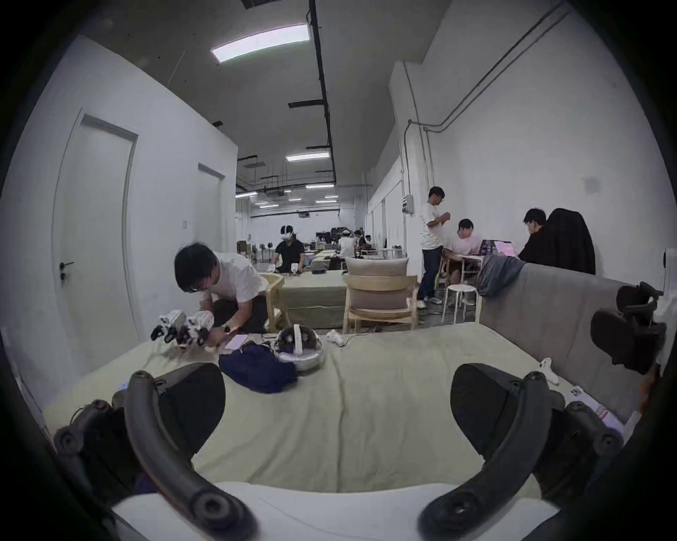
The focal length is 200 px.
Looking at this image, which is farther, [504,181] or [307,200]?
[307,200]

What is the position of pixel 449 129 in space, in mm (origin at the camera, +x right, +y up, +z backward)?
(2076, 2656, -2763)

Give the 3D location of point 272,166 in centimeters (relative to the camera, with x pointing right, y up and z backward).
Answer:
(-296.6, 470.3, -794.5)

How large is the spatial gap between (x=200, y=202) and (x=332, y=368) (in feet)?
9.949

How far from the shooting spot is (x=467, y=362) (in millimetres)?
630

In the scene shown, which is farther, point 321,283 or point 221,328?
point 321,283

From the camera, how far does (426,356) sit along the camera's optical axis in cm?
72.8

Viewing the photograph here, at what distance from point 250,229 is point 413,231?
6803mm

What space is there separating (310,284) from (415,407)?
178.9 centimetres

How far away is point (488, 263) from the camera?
2.775 ft

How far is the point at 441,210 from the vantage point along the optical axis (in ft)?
11.651

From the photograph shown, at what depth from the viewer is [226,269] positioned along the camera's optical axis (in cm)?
100.2

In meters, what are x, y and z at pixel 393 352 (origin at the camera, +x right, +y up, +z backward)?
(0.236, -0.349, -0.796)

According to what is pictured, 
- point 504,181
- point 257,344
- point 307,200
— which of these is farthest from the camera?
point 307,200

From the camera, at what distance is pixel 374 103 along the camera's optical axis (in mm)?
4583

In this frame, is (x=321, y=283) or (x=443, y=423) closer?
(x=443, y=423)

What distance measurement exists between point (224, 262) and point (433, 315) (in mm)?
2297

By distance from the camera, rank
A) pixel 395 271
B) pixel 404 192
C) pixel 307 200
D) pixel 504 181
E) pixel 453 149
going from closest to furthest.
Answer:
pixel 395 271 → pixel 504 181 → pixel 453 149 → pixel 404 192 → pixel 307 200

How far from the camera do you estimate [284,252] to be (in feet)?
10.766

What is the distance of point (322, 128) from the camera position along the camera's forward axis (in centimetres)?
613.6

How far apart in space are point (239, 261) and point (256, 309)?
33.7cm

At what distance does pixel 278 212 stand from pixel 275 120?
3725mm

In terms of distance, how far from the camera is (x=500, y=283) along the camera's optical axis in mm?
737
